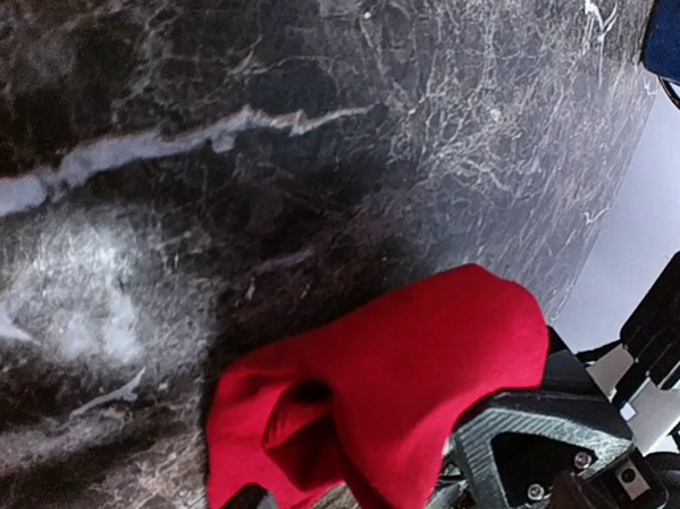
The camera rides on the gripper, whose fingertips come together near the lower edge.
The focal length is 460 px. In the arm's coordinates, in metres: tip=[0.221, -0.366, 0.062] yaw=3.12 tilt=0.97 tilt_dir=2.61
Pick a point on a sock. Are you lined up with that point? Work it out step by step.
Sock: pixel (376, 395)
Spot straight below the gripper: (409, 498)
Error right in the image ~ 0.010 m, after correcting for the viewing angle (in raw pixels, the point is left of the landing spot)
Error up in the image ~ 0.018 m
Image right, in the arm's axes = (cos(yaw), sin(yaw)) = (cos(3.12), sin(3.12)) = (-1.000, 0.022)
Image up, in the arm's axes = (-sin(yaw), cos(yaw)) = (-0.022, -1.000)
Move = error right * image right + error up * image up = 0.010 * (-1.000, 0.022) + 0.018 * (-0.022, -1.000) = (-0.010, -0.018) m
New position = tip + move = (0.221, -0.366) + (-0.010, -0.018) = (0.211, -0.384) m
Length of the move = sqrt((-0.010)**2 + (-0.018)**2) = 0.021 m
Lined up (within 0.02 m)? 0.021 >= 0.02, so no
